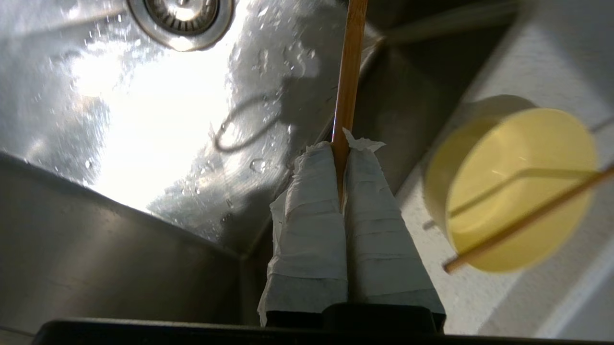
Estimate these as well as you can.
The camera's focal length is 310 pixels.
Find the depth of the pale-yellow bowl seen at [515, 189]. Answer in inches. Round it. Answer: 10 in, roughly.
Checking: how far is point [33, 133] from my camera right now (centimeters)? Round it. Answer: Roughly 36 cm from the viewpoint.
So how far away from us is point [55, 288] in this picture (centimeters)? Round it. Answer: 34 cm.
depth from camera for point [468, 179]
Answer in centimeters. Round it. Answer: I'd estimate 25 cm.
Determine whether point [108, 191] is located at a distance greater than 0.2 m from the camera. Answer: Yes.
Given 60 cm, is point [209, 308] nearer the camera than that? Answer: Yes.
